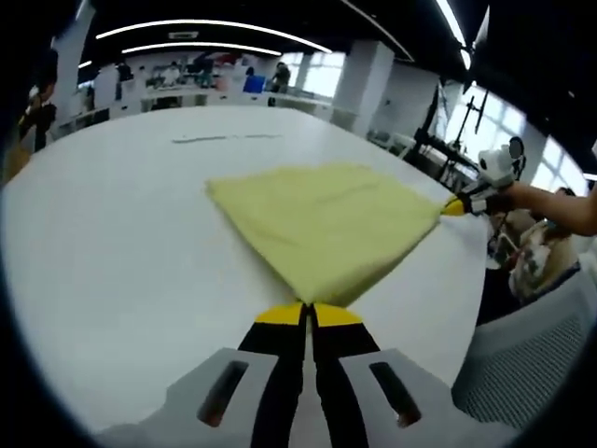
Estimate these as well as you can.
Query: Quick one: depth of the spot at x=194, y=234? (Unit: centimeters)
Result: 17.0 centimeters
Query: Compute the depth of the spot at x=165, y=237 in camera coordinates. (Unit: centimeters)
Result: 15.5 centimeters
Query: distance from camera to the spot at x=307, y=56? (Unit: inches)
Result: 177.0 inches
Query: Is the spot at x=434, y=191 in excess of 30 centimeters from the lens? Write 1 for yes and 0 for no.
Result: 1
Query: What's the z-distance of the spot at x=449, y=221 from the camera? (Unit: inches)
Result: 13.7 inches
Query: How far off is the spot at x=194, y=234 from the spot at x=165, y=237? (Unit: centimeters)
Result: 3.1 centimeters
